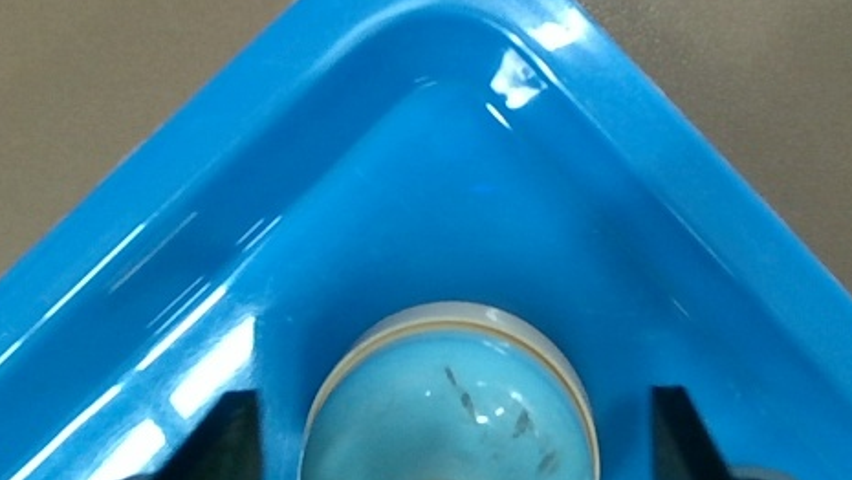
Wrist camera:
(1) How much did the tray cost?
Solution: I can't tell the tray's price from the photo.
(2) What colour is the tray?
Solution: The tray is blue.
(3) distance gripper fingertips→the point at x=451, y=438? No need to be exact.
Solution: 4 cm.
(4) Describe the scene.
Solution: A shiny tray with a rounded corner rests on a plain brownish surface, with bright reflections along its sides. A round, glossy object with a pale rim and a few dark marks sits in it, partly cut off by the bottom of the photo. Blurry dark gripper fingers show on either side of it.
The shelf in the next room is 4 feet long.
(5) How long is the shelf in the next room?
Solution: The shelf in the next room is 4 feet long.
